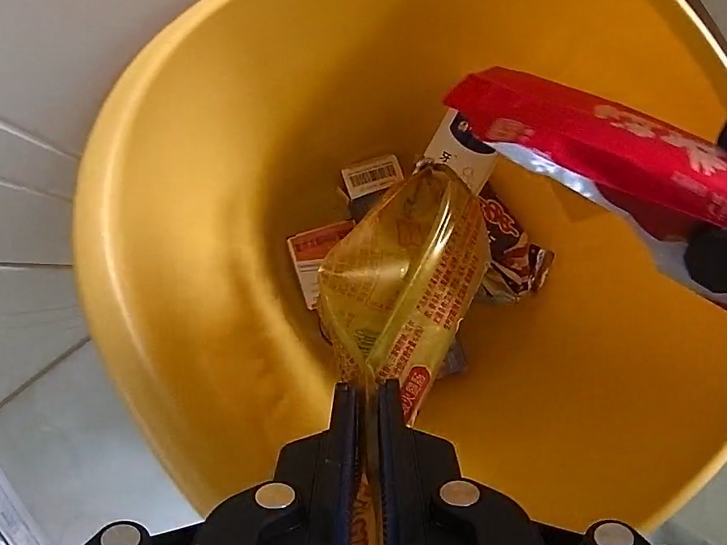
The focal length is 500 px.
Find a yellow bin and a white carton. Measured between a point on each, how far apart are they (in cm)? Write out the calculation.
Yellow bin: at (177, 162), depth ≈ 16.2 cm
White carton: at (455, 148), depth ≈ 26.2 cm
Offset across the image ≈ 11.8 cm
Depth offset = 26.2 − 16.2 = 10.0 cm
Distance = √(offset across the image² + depth offset²) = √(11.8² + 10.0²) = 15.5 cm
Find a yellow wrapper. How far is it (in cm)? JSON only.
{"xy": [409, 266], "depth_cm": 13.5}
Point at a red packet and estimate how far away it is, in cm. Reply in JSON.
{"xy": [628, 148], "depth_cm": 11.0}
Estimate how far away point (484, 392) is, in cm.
29.4
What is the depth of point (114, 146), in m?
0.122
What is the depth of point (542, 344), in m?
0.285
